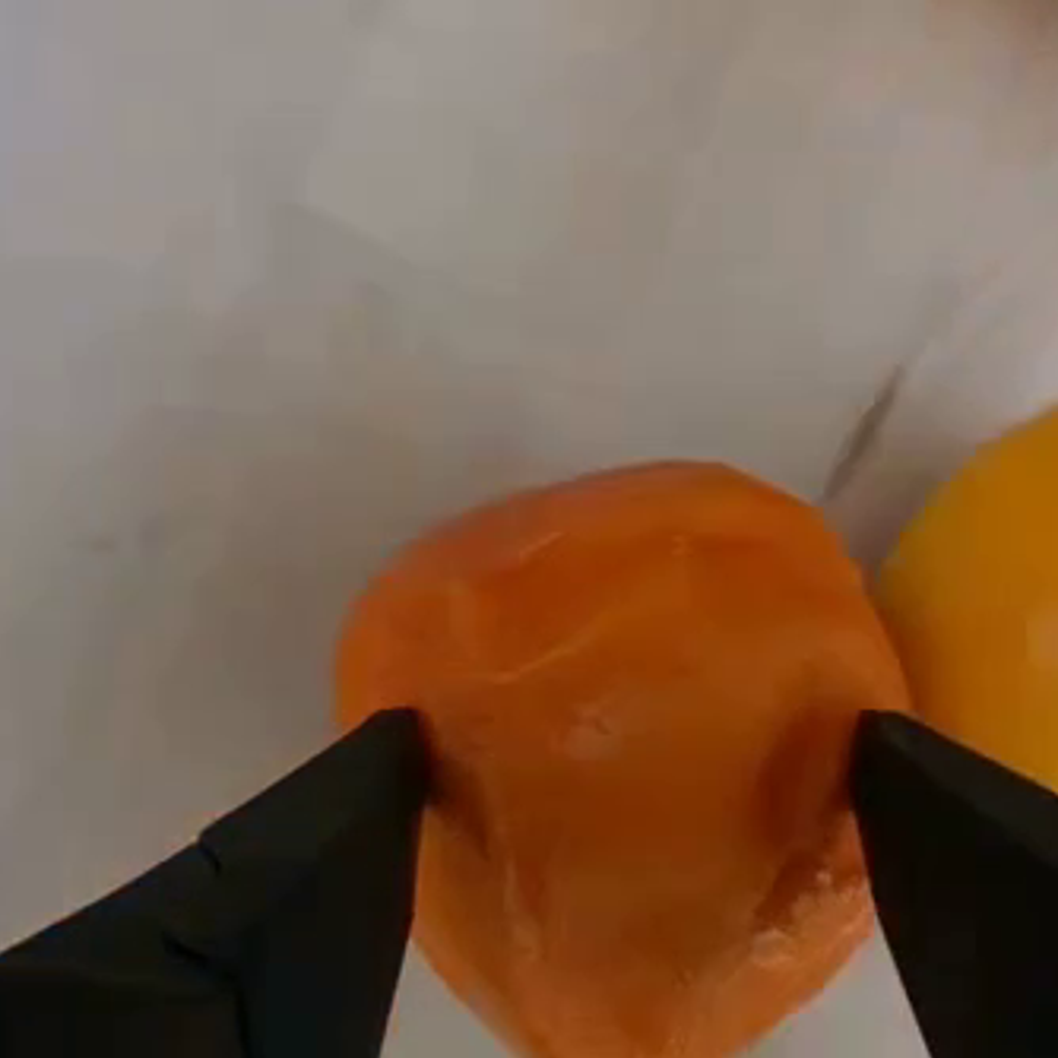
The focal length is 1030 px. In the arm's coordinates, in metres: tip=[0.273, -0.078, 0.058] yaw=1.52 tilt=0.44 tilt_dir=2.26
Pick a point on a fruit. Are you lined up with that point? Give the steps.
Fruit: at (622, 631)
Going straight down, the gripper lands at: (622, 759)
Error right in the picture ≈ -0.005 m
Error up in the picture ≈ 0.015 m
Picture right, in the arm's axes = (cos(yaw), sin(yaw)) = (cos(1.52), sin(1.52)) = (0.051, 0.999)
Picture up, in the arm's axes = (-sin(yaw), cos(yaw)) = (-0.999, 0.051)
Move = error right * picture right + error up * picture up = -0.005 * (0.051, 0.999) + 0.015 * (-0.999, 0.051) = (-0.015, -0.004) m
Goal = tip + move = (0.273, -0.078) + (-0.015, -0.004) = (0.258, -0.082) m
Length of the move = sqrt((-0.015)^2 + (-0.004)^2) = 0.016 m
Lined up (within 0.02 m)? 0.016 < 0.02, so yes
